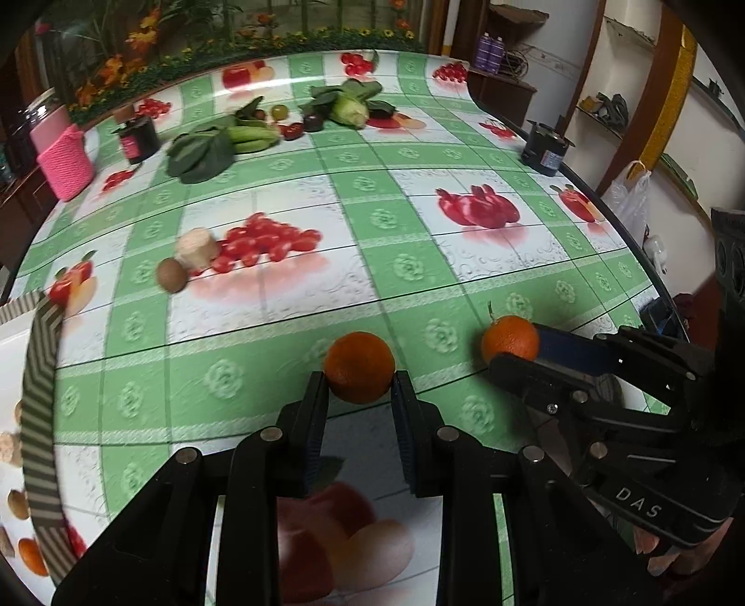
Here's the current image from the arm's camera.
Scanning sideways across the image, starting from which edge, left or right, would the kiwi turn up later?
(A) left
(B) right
B
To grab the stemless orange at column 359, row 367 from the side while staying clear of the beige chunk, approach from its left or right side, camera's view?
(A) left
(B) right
B
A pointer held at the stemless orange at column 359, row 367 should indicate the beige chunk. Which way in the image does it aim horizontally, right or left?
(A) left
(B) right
A
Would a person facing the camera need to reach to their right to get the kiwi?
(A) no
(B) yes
B
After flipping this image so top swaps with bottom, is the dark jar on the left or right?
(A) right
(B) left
B
